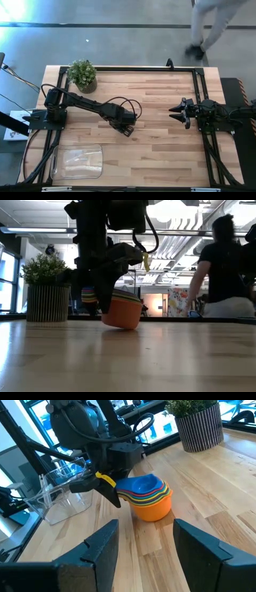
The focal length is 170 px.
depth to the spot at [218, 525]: 11.0 inches
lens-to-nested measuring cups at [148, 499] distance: 12.8 inches
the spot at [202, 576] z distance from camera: 2.8 inches
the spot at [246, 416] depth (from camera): 22.1 inches
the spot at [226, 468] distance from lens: 15.9 inches
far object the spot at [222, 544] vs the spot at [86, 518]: the spot at [86, 518]
